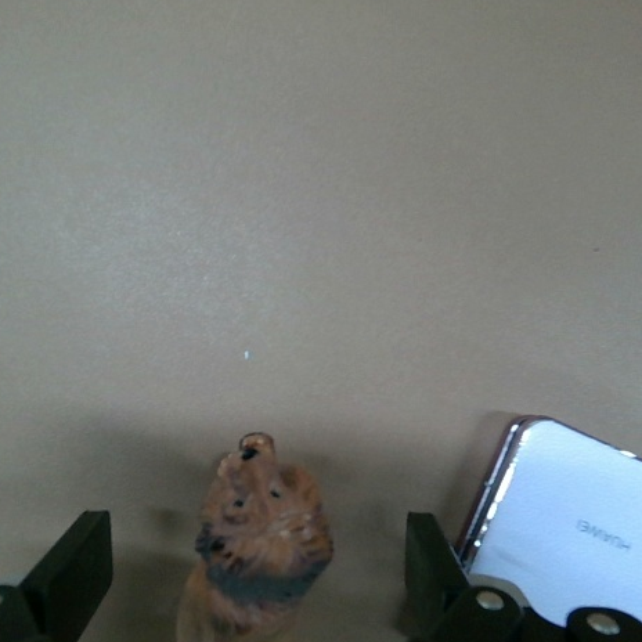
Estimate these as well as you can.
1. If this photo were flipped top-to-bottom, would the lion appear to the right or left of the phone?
Left
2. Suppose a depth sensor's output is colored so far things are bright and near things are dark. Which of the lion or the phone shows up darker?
The lion
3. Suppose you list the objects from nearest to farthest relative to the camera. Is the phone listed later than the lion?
Yes
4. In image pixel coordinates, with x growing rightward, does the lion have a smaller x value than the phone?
Yes
